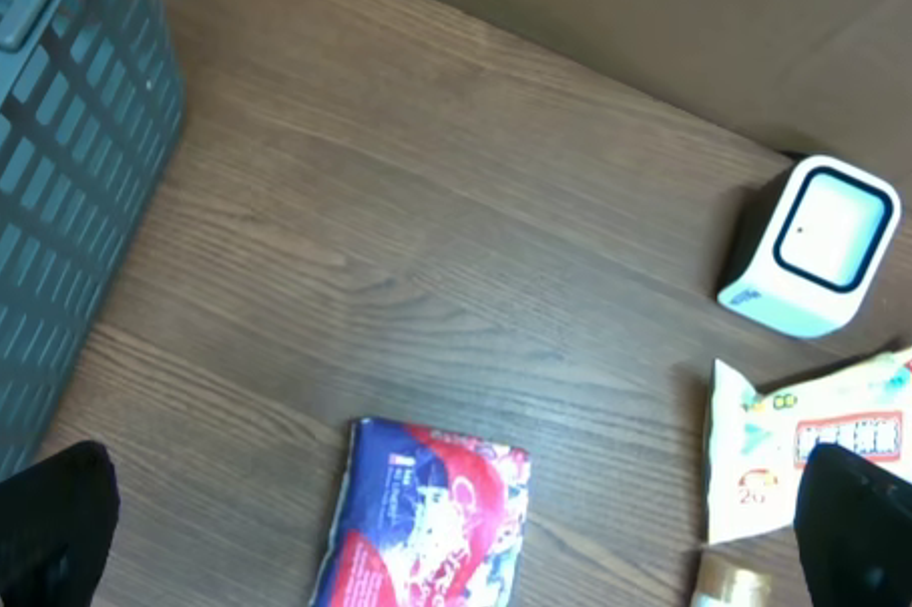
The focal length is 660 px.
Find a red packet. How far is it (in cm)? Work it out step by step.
Position in the image: (428, 513)
Endpoints: (334, 511), (522, 543)
Size in the image = √((522 − 334)² + (543 − 511)²) = 191 px
Real size ≈ 12.6 cm
Depth = focal length × real size / size in the image = 660 × 12.6 / 191 = 43.5 cm
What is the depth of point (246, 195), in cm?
52.8
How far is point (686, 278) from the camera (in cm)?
55.3
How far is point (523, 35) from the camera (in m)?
0.600
